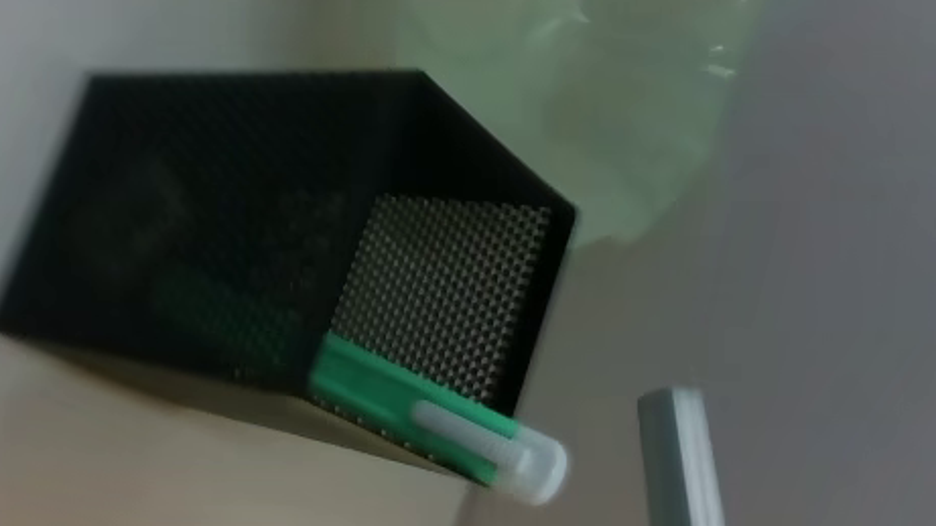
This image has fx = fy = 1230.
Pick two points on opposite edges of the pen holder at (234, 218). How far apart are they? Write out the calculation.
Actual size ≈ 12.6 cm
Edge pixels: (58, 162), (544, 314)
Apparent size = √((544 − 58)² + (314 − 162)²) = 509 px
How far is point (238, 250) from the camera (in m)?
0.256
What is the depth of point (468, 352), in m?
0.298
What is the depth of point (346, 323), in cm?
32.1
